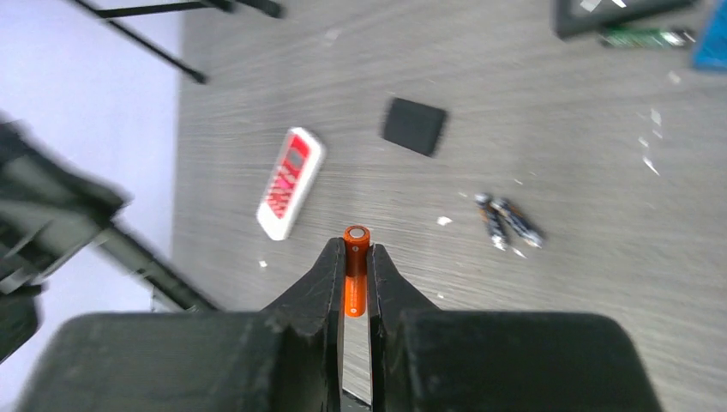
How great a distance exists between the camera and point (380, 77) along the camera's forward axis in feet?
1.165

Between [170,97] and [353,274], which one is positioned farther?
[170,97]

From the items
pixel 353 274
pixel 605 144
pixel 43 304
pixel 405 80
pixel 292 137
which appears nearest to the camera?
pixel 353 274

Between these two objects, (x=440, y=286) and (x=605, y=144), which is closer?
(x=605, y=144)

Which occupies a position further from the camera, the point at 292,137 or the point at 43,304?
the point at 43,304

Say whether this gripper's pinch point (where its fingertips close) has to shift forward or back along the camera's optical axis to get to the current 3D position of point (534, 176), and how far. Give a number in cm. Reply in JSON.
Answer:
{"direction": "forward", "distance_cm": 11.0}

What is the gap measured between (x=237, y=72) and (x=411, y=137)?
34.7 centimetres

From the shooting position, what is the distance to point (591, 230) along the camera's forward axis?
0.236 m

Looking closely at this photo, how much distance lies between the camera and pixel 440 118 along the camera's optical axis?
0.301 meters

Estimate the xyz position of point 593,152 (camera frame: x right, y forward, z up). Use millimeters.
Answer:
(146, 235, 35)

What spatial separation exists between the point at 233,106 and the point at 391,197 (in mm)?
328

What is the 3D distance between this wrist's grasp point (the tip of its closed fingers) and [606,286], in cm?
17.7

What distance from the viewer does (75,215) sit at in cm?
21.3

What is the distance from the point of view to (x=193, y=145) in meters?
0.641

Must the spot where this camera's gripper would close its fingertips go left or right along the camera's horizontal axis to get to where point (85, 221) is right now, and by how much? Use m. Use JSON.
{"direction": "left", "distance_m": 0.161}

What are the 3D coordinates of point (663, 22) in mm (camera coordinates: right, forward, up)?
(169, 209, 105)

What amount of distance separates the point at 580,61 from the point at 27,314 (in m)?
0.486

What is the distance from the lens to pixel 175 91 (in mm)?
698

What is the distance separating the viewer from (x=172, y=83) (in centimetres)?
73.7

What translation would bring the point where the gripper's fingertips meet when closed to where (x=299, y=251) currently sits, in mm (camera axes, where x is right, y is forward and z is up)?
(-75, 290, -36)

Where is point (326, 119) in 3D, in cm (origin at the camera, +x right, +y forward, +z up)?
(-4.3, 40.7, 9.6)

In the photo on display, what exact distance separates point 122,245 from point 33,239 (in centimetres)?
5.6

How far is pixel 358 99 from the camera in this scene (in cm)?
37.5

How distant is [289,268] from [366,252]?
0.343m

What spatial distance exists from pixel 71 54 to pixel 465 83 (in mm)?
686

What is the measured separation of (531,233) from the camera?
0.830 feet

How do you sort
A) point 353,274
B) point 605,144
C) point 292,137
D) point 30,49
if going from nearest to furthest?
point 353,274, point 605,144, point 292,137, point 30,49
